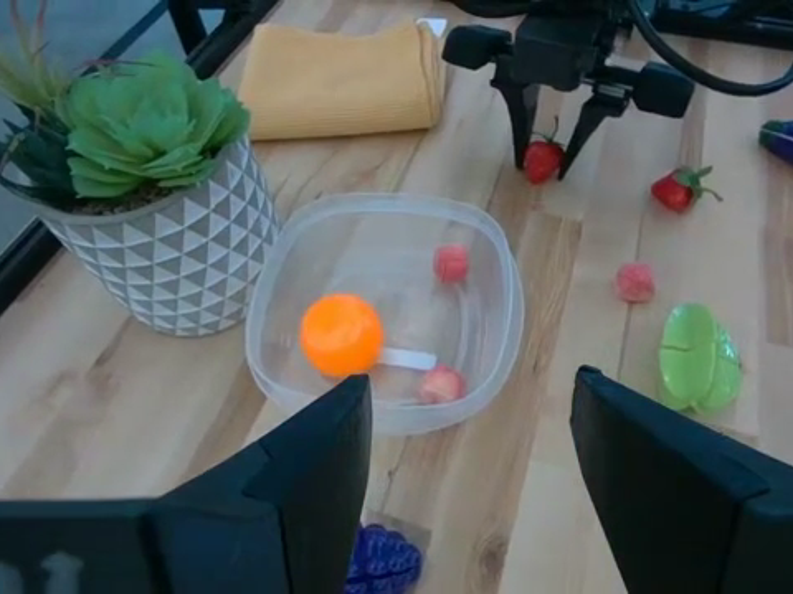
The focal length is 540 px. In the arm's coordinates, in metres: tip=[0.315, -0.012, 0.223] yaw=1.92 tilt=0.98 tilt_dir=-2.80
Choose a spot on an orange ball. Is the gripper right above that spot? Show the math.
Orange ball: at (339, 332)
Where the gripper would land: (433, 582)
Gap right in the picture ~ -0.058 m
Gap up in the picture ~ 0.131 m
Picture right, in the arm's axes = (cos(yaw), sin(yaw)) = (cos(1.92), sin(1.92)) = (-0.342, 0.940)
Picture up, in the arm's axes = (-sin(yaw), cos(yaw)) = (-0.940, -0.342)
Move = gap right * picture right + gap up * picture up = -0.058 * (-0.342, 0.940) + 0.131 * (-0.940, -0.342) = (-0.103, -0.099) m
Goal = tip + move = (0.315, -0.012) + (-0.103, -0.099) = (0.212, -0.111) m
Length of the move = sqrt((-0.103)**2 + (-0.099)**2) = 0.143 m
Lined up (within 0.02 m)? 0.143 >= 0.02, so no
